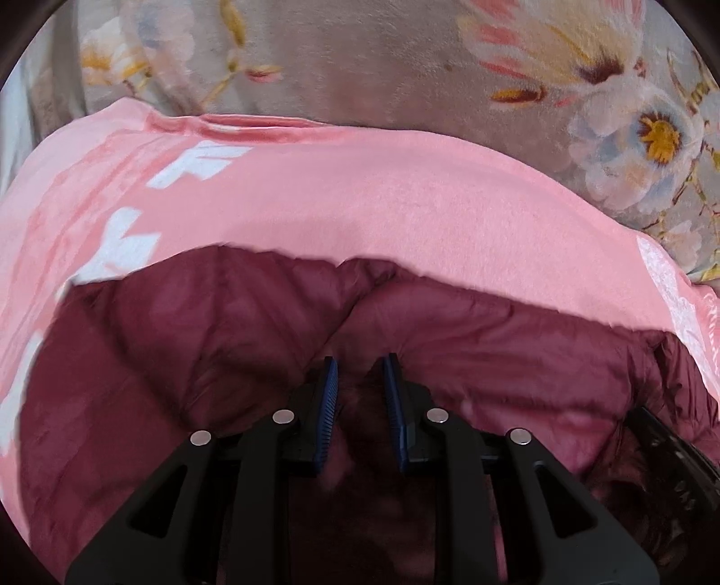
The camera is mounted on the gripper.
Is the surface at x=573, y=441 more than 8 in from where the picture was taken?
no

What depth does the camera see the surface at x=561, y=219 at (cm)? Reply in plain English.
The surface at x=561, y=219 sits 19.0 cm from the camera.

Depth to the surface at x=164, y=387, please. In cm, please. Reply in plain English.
The range from the camera to the surface at x=164, y=387 is 8.9 cm.

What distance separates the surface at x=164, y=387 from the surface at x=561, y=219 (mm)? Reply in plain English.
The segment joining the surface at x=164, y=387 and the surface at x=561, y=219 has a length of 295 mm.

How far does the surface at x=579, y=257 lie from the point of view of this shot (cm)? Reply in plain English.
The estimated depth of the surface at x=579, y=257 from the camera is 16.5 cm.

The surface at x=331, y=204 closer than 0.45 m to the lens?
yes

